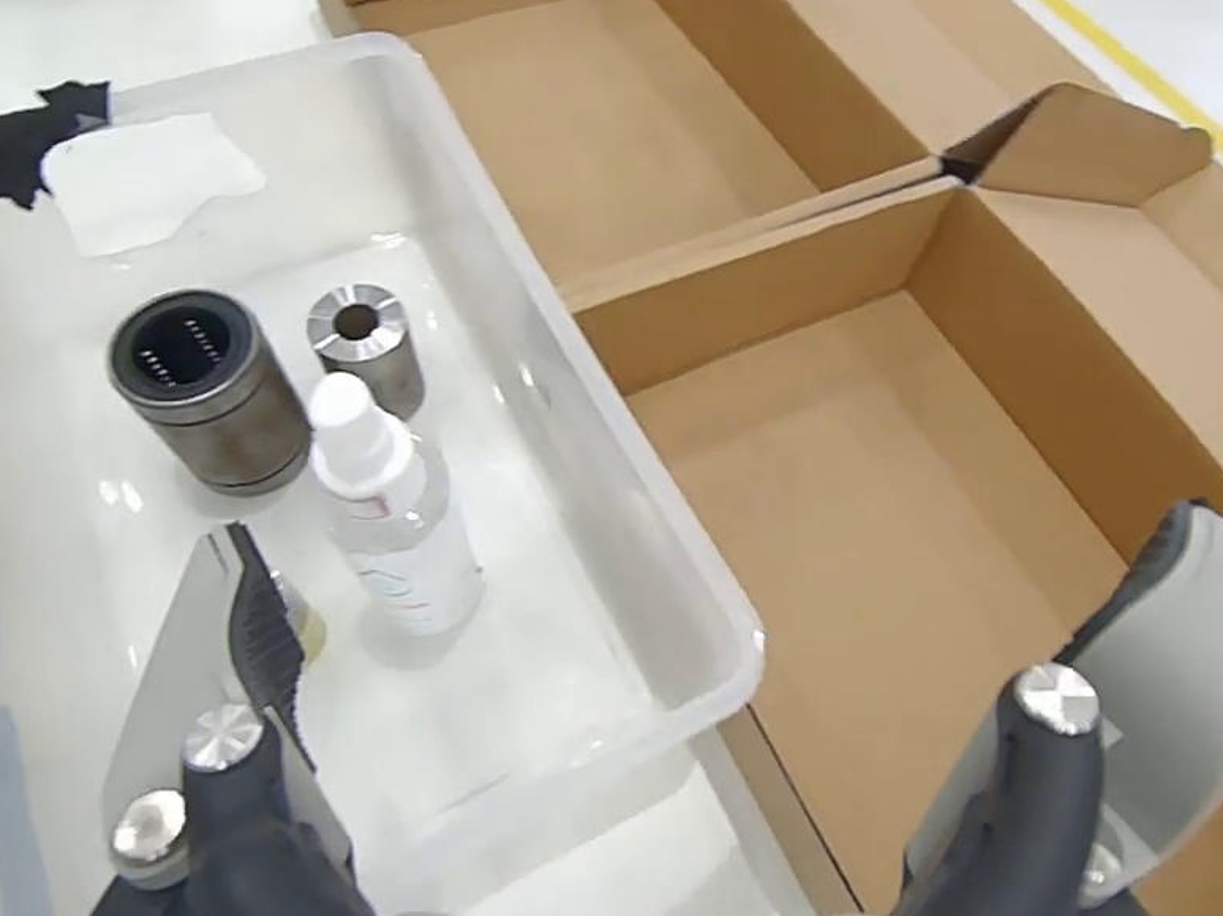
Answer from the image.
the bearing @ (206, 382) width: 0.05 m
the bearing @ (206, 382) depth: 0.26 m
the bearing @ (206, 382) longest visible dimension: 0.08 m
